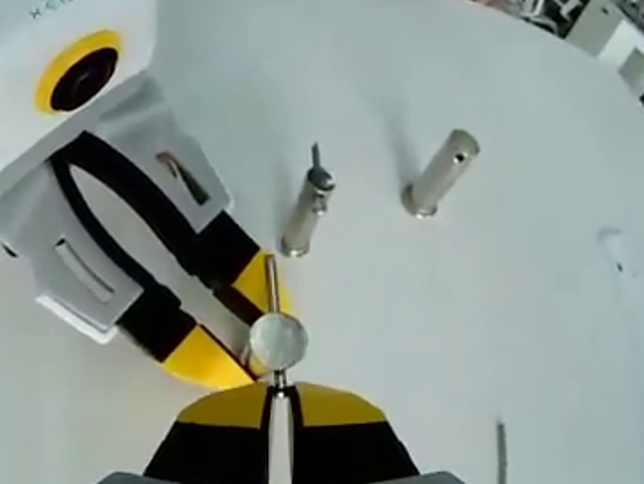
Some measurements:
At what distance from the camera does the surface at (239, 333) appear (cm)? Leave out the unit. 18.0
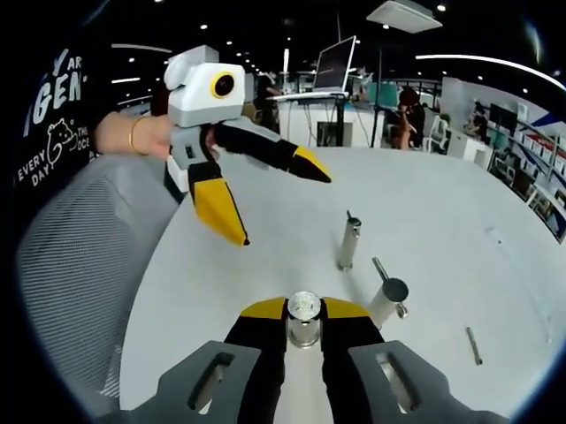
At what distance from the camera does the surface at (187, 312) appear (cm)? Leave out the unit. 14.7
